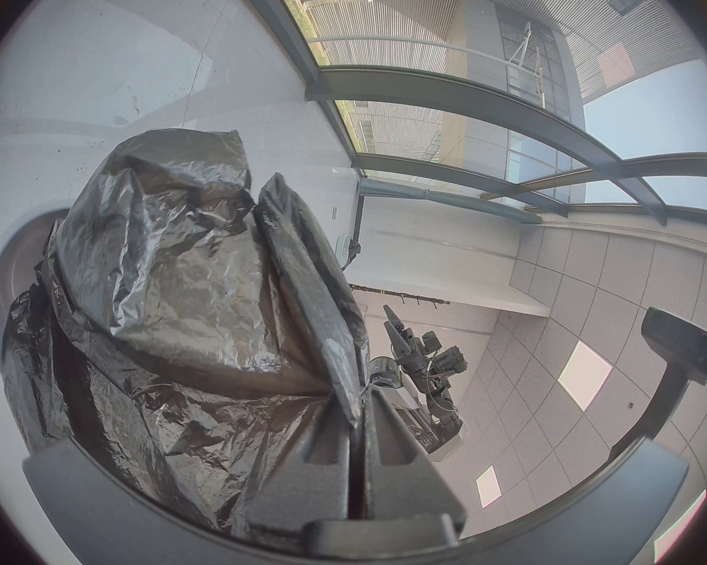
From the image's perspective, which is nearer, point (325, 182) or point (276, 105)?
point (276, 105)

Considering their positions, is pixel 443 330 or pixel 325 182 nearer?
pixel 325 182

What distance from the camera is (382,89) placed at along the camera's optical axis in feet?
2.500

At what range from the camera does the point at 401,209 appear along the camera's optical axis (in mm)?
3252

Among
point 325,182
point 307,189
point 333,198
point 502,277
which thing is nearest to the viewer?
point 307,189

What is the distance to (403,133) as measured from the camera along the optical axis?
1435 mm

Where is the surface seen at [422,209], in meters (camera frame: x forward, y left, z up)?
(3.216, -1.135, 1.192)

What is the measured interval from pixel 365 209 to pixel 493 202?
2.110 meters

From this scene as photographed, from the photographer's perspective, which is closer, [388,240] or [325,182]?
[325,182]

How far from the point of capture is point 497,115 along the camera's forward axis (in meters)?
0.714

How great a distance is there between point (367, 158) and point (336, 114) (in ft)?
3.316

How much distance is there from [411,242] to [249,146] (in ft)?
10.151

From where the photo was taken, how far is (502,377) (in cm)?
324.6

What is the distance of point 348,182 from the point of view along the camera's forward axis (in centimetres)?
224.1

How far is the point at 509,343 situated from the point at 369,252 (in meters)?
3.154

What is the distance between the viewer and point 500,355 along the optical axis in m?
3.459

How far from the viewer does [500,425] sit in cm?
287.1

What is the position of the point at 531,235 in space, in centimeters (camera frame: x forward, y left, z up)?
(290.4, -311.7, 81.0)

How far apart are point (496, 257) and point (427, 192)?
1.787 metres

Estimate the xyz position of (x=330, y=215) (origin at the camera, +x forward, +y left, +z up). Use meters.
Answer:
(1.794, 0.205, 0.594)

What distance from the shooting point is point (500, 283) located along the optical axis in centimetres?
342.3

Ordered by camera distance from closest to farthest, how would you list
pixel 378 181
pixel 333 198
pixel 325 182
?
pixel 325 182 → pixel 333 198 → pixel 378 181

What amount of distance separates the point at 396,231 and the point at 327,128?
90.66 inches
